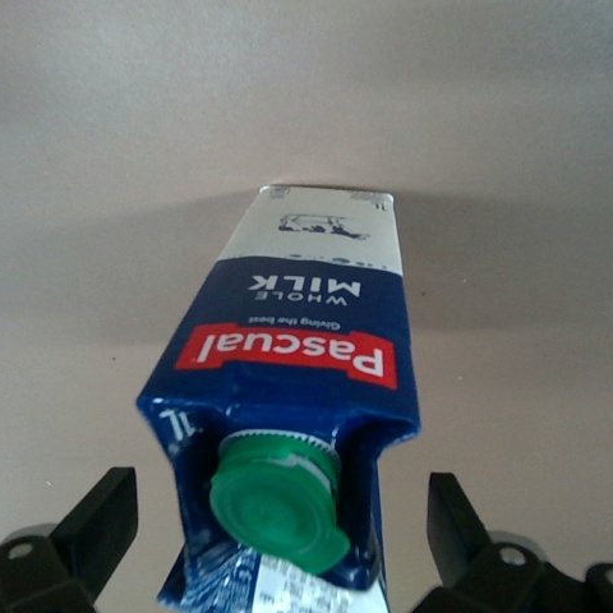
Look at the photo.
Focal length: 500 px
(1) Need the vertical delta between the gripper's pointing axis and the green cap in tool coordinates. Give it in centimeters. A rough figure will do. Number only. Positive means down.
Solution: -3
